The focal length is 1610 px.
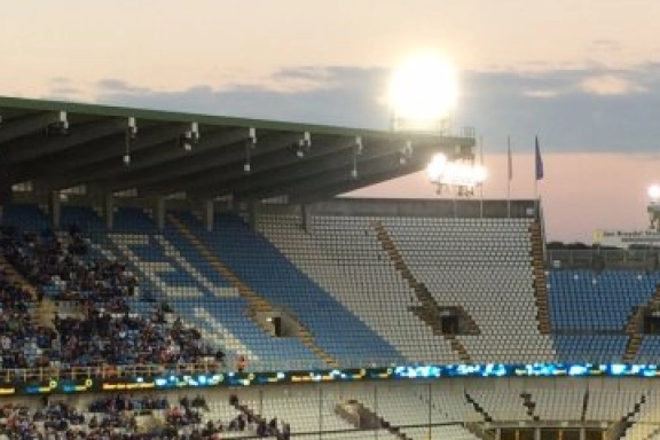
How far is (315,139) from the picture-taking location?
251ft

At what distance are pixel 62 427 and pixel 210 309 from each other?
12988mm

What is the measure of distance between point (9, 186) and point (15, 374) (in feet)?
42.1

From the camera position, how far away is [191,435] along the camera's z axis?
7017 cm

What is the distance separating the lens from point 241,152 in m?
75.8

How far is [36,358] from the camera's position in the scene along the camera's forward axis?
6835cm

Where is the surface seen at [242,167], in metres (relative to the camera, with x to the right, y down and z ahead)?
(-4.27, -2.54, 79.14)

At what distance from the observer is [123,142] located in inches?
2837

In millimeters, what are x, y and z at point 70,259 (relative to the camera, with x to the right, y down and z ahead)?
(-12241, 1881, 76657)

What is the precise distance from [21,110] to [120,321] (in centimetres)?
1249

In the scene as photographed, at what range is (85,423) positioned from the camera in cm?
6832

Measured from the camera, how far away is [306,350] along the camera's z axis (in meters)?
78.7

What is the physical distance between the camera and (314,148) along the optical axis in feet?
254

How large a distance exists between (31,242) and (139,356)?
29.3 feet

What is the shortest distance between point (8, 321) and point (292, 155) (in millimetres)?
16077

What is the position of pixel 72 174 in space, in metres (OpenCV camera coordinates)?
(-12.29, -2.15, 77.84)

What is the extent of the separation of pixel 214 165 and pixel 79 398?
1395 cm

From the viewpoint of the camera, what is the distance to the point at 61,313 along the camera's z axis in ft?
238
